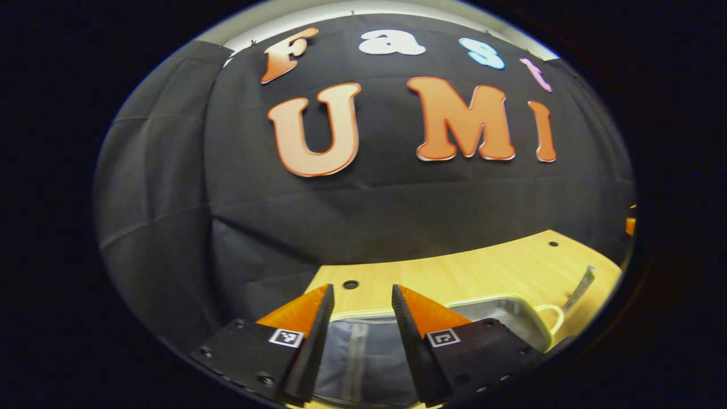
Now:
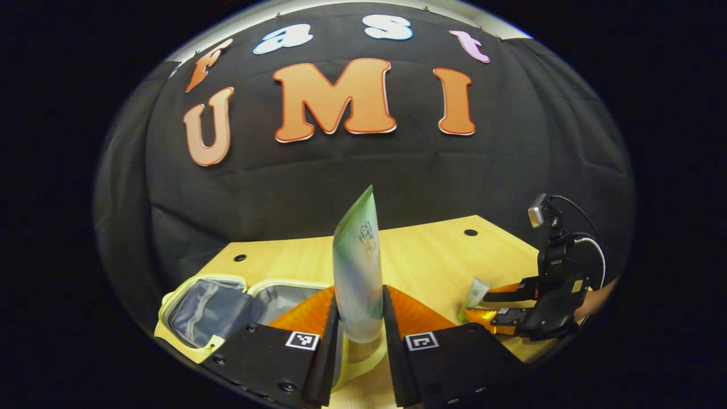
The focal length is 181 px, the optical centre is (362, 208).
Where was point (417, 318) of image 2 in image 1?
on the gripper
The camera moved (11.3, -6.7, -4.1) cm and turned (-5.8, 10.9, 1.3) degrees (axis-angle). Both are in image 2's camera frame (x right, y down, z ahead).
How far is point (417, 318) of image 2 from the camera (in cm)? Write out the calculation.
Match in image 1: it moves with the camera, so can't triangulate
Depth ≈ 8.6 cm
